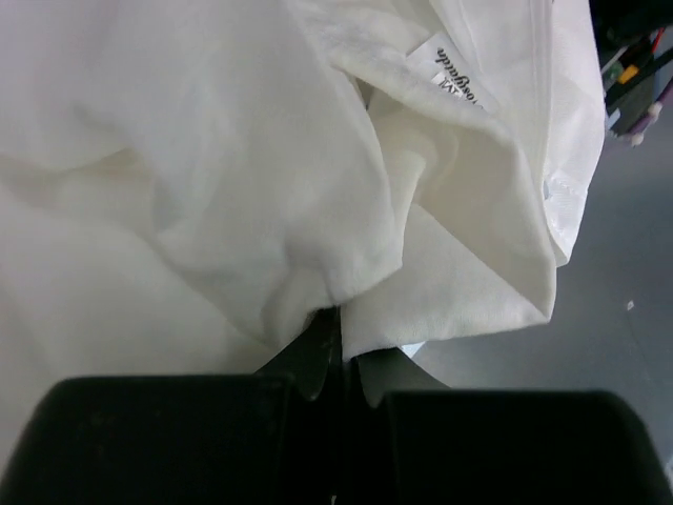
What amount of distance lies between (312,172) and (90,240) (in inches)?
3.67

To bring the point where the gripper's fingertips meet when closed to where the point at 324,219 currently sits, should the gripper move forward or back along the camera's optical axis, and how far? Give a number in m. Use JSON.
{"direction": "back", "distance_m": 0.038}

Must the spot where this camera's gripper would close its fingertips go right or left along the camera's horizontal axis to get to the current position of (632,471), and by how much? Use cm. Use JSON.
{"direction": "right", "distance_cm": 2.0}

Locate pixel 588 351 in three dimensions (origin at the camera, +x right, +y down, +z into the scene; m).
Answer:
(0.198, 0.079, 0.327)

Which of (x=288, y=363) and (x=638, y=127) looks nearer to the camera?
(x=288, y=363)

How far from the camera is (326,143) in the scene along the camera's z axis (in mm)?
116

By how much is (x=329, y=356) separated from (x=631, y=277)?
1.173 feet

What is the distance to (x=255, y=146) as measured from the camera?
0.120 meters

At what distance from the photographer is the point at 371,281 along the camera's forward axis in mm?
107

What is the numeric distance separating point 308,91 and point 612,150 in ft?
0.991

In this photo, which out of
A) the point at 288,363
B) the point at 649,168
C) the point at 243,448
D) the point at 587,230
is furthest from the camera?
the point at 649,168

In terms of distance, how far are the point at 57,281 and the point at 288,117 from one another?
10.6cm

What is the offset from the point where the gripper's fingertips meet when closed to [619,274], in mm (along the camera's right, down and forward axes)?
(230, -2, 189)

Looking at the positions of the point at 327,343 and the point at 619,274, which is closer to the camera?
the point at 327,343

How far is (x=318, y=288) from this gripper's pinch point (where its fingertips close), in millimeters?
40

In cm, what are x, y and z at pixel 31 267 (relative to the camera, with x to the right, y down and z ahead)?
(-11.2, 0.5, 14.7)

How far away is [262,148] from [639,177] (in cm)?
35.3

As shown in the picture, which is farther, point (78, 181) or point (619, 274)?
point (619, 274)

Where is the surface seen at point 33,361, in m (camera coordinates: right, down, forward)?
(-0.114, 0.040, 0.149)

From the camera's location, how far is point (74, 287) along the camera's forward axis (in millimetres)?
149

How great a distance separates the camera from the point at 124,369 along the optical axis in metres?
0.156

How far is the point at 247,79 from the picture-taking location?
119 millimetres

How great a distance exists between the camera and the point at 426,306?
0.344 ft

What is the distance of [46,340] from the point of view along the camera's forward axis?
0.148 metres

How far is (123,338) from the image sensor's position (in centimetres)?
15.1

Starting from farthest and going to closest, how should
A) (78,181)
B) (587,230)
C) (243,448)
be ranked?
(587,230) > (78,181) > (243,448)

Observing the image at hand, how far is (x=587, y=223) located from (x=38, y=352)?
1.133 feet
